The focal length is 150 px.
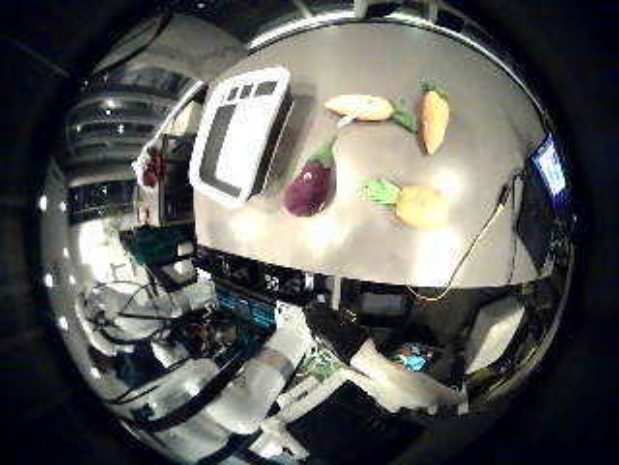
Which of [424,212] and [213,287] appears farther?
[213,287]

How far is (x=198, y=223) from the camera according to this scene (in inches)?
24.66

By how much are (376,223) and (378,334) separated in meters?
1.231

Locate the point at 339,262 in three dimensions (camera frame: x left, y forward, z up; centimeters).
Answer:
(-8.6, 37.1, -8.5)

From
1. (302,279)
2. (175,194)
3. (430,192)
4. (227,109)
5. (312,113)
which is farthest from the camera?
(175,194)

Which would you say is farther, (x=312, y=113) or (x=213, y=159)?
(x=213, y=159)

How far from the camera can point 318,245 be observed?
1.274 ft

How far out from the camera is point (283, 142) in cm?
38.5

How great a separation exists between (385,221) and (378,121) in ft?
0.807

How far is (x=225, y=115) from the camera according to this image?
391mm

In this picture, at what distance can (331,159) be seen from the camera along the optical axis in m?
0.340

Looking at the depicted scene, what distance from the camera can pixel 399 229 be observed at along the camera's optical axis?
0.988 feet

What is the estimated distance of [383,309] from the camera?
941 mm

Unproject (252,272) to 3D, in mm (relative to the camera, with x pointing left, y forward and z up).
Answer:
(374, 955, -294)

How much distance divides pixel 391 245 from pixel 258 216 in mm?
393

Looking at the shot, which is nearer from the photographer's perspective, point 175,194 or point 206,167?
point 206,167

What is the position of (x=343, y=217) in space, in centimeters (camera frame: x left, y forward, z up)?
(-9.0, 35.1, 2.9)

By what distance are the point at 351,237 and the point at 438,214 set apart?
19.8cm

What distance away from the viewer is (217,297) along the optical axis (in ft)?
1.799

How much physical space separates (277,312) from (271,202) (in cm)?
33.3

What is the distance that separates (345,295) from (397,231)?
930mm

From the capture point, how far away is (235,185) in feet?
1.498

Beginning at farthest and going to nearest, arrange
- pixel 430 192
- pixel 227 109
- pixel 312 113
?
pixel 227 109
pixel 312 113
pixel 430 192
